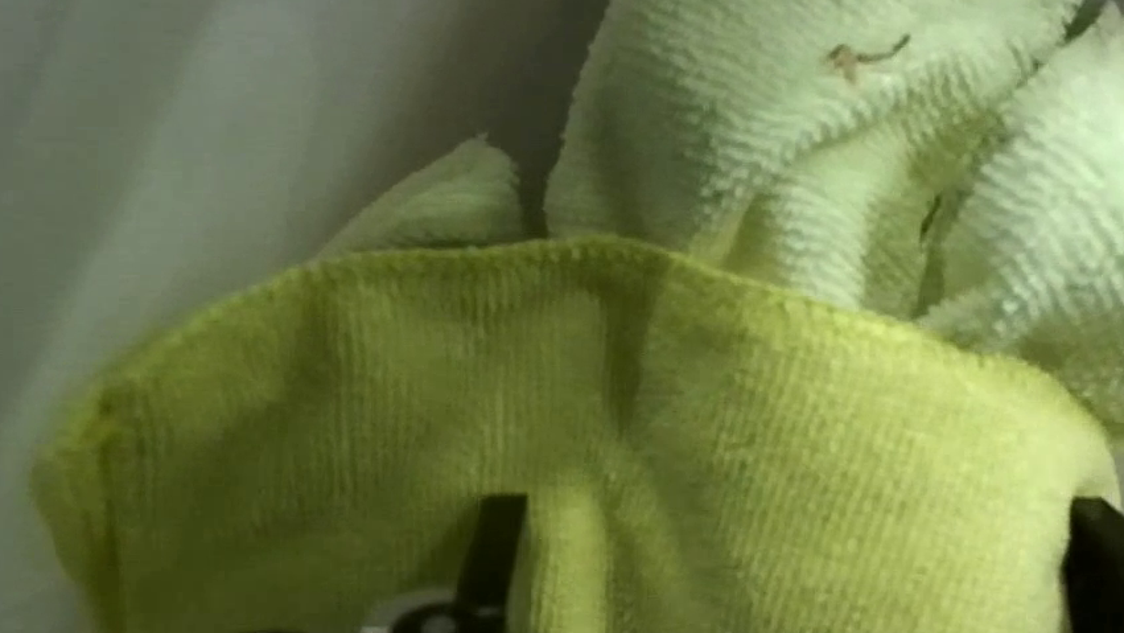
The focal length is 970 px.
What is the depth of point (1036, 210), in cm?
12.1
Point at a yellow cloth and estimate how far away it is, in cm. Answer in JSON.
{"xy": [789, 416], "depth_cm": 13.1}
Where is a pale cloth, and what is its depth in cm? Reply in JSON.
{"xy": [818, 114], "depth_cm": 14.1}
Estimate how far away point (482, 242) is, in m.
0.16
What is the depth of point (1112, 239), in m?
0.12
